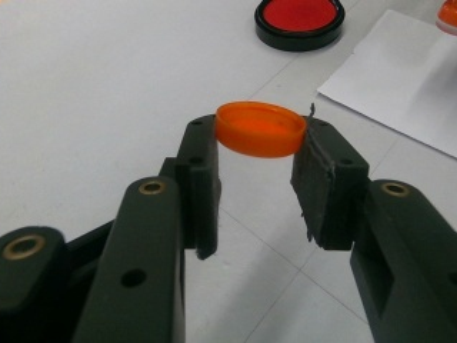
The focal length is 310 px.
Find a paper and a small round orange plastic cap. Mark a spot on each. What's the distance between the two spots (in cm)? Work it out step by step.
Paper: at (444, 87), depth: about 19.9 cm
Small round orange plastic cap: at (257, 117), depth: about 11.2 cm
Offset across the image: about 13.2 cm
Depth offset = 19.9 - 11.2 = 8.7 cm
Total distance = sqrt(offset across the image^2 + depth offset^2) = sqrt(13.2^2 + 8.7^2) = 15.8 cm
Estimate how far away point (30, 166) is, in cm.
19.3
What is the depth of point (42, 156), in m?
0.197
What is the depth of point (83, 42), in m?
0.264
